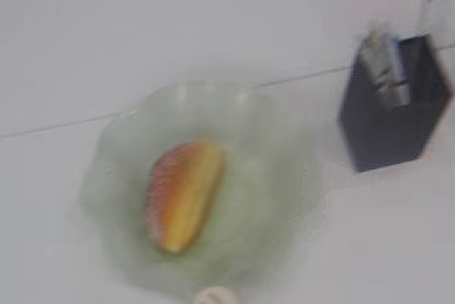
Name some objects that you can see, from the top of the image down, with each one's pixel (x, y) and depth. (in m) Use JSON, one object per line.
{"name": "black pen holder", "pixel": [375, 136], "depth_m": 0.586}
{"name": "green bowl", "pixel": [272, 182], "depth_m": 0.621}

